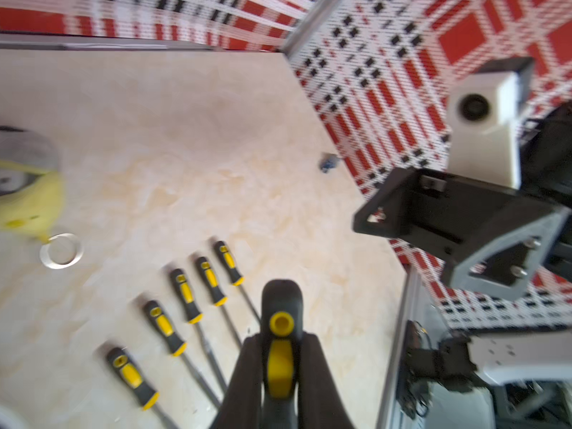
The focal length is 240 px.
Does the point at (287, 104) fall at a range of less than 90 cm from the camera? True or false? true
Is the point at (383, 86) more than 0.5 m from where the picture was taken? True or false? true
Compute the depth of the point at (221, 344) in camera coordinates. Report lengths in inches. 11.7 in
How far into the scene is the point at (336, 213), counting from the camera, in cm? 58.3 cm
